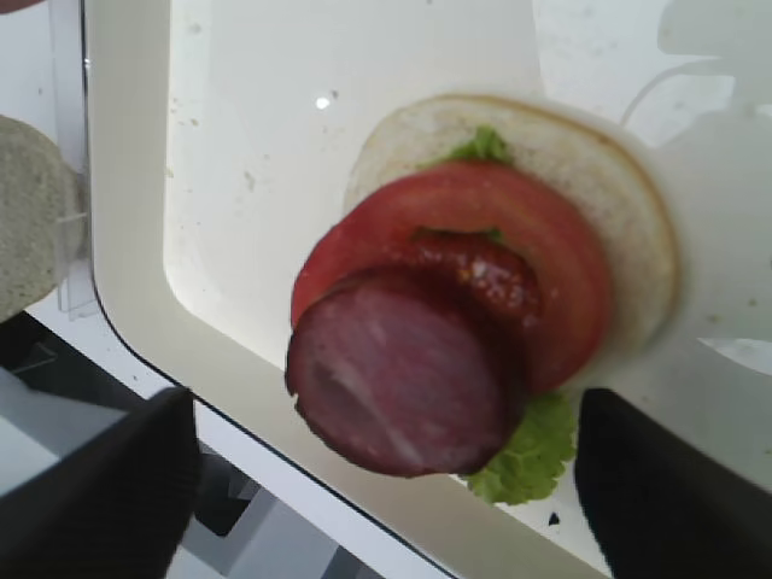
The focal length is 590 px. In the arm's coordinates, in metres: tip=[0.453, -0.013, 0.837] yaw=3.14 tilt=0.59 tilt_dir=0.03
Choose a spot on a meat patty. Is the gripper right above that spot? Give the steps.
Meat patty: at (398, 384)
Where the gripper would land: (428, 395)
Gap right in the picture ≈ -0.007 m
Gap up in the picture ≈ 0.000 m
Picture right, in the arm's axes = (cos(yaw), sin(yaw)) = (cos(3.14), sin(3.14)) = (-1.000, 0.002)
Picture up, in the arm's axes = (-sin(yaw), cos(yaw)) = (-0.002, -1.000)
Move = gap right × picture right + gap up × picture up = -0.007 × (-1.000, 0.002) + 0.000 × (-0.002, -1.000) = (0.007, 0.000) m
New position = tip + move = (0.453, -0.013) + (0.007, 0.000) = (0.460, -0.013) m
Distance to move = √(0.007² + 0.000²) = 0.007 m
Lined up (within 0.02 m)? 0.007 < 0.02, so yes
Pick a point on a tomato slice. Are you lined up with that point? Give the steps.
Tomato slice: at (550, 259)
Where the gripper would land: (428, 395)
Gap right in the picture ≈ 0.019 m
Gap up in the picture ≈ 0.032 m
Picture right, in the arm's axes = (cos(yaw), sin(yaw)) = (cos(3.14), sin(3.14)) = (-1.000, 0.002)
Picture up, in the arm's axes = (-sin(yaw), cos(yaw)) = (-0.002, -1.000)
Move = gap right × picture right + gap up × picture up = 0.019 × (-1.000, 0.002) + 0.032 × (-0.002, -1.000) = (-0.019, -0.032) m
New position = tip + move = (0.453, -0.013) + (-0.019, -0.032) = (0.434, -0.045) m
Distance to move = √((-0.019)² + (-0.032)²) = 0.037 m
Lined up (within 0.02 m)? 0.037 ≥ 0.02, so no
